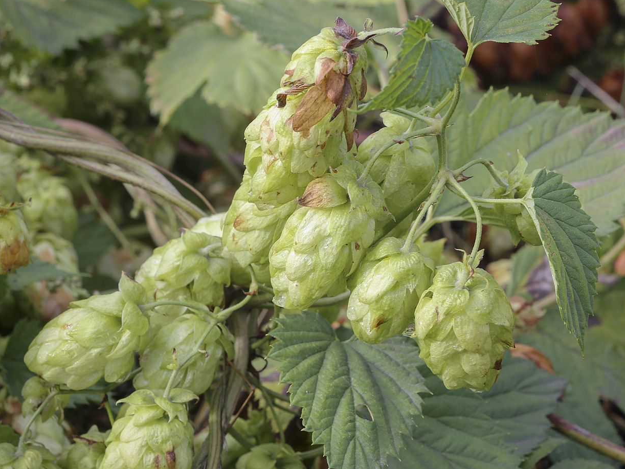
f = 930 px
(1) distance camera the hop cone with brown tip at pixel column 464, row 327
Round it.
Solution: roughly 22 centimeters
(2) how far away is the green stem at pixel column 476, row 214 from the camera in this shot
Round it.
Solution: roughly 23 centimeters
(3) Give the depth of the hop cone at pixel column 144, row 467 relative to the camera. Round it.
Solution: roughly 24 centimeters
